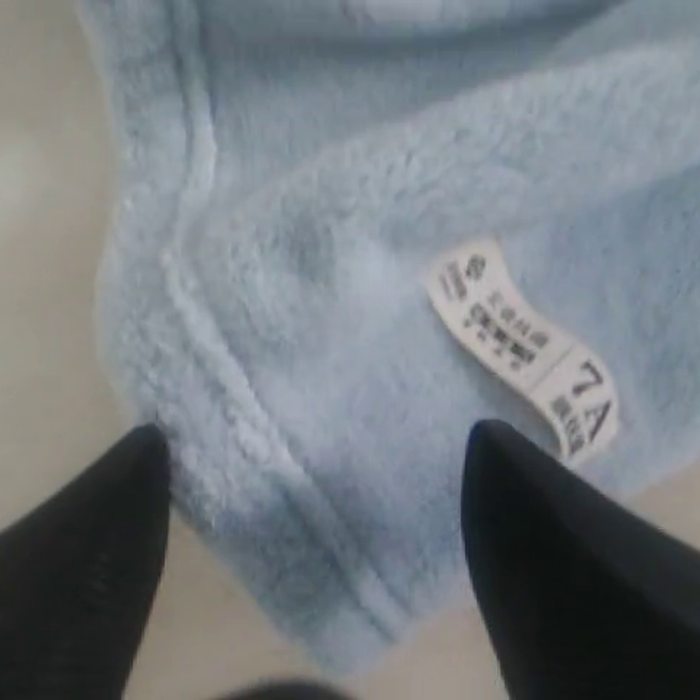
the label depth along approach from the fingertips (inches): 1.9
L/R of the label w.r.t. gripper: right
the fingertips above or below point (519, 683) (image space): above
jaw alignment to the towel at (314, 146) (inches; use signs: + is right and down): [-0.1, -2.0]
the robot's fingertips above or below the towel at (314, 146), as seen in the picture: below
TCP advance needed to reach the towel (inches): 2.6
